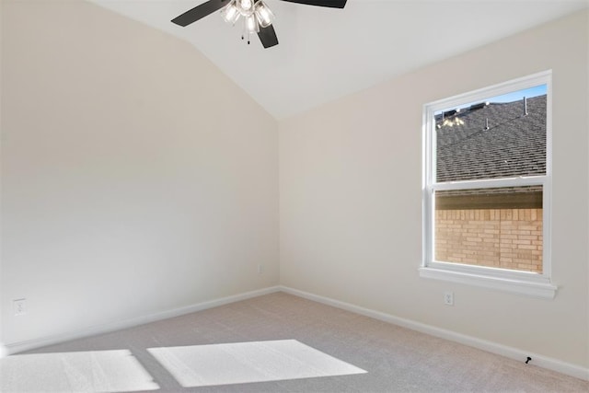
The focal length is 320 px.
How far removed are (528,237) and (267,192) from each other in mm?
2896

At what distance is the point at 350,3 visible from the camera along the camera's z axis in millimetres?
2562

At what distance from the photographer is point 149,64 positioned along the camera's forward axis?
328 centimetres

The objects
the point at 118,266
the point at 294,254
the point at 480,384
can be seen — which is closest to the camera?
the point at 480,384

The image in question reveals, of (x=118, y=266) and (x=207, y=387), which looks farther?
(x=118, y=266)

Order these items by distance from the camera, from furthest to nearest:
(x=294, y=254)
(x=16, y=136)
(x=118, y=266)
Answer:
(x=294, y=254)
(x=118, y=266)
(x=16, y=136)

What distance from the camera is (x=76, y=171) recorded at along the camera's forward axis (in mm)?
2830

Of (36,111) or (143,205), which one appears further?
(143,205)

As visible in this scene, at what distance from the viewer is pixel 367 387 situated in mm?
2033

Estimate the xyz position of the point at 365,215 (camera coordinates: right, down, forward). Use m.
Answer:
(0.75, 0.20, 3.33)

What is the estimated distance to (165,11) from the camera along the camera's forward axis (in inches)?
122

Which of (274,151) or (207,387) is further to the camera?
(274,151)

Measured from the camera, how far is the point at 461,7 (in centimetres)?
227

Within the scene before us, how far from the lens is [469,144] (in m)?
2.69

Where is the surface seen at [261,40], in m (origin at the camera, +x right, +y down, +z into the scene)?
(-0.25, -1.20, 2.43)

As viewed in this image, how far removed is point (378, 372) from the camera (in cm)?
220

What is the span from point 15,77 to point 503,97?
3886 millimetres

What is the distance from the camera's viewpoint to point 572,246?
6.82 feet

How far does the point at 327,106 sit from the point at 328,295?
223 cm

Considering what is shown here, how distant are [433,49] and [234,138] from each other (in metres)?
2.39

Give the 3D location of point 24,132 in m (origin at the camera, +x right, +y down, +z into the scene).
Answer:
(-2.20, -0.52, 2.58)

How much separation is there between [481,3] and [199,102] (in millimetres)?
2815

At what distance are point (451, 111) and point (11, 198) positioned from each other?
372 cm
